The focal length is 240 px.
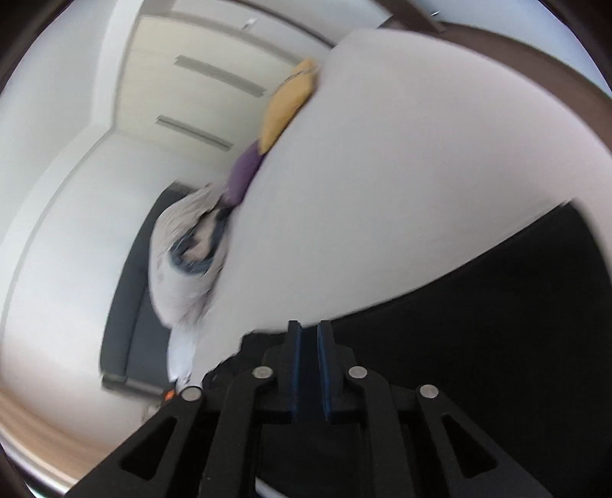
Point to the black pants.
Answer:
(497, 325)

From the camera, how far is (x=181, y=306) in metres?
1.023

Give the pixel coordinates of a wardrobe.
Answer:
(191, 96)

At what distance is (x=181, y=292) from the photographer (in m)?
0.961

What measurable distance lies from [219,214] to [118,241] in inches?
45.39

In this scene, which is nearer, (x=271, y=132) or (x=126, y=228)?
(x=271, y=132)

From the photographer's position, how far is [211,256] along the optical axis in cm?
98.9

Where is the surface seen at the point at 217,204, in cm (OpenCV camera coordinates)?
(-50.6, -35.8, 125.9)

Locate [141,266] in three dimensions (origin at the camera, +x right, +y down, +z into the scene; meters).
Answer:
(-1.265, -0.006, 1.512)

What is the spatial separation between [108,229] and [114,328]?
0.870 m

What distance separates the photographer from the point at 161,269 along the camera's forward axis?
0.926m

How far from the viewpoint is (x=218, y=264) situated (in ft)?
3.274

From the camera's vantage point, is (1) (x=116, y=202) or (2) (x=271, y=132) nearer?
(2) (x=271, y=132)

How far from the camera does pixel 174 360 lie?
1161 millimetres

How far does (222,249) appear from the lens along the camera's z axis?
3.369 feet

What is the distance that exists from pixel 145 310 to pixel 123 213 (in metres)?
0.936

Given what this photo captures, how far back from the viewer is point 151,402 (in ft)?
3.996

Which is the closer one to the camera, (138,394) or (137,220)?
(138,394)

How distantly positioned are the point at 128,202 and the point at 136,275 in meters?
0.777
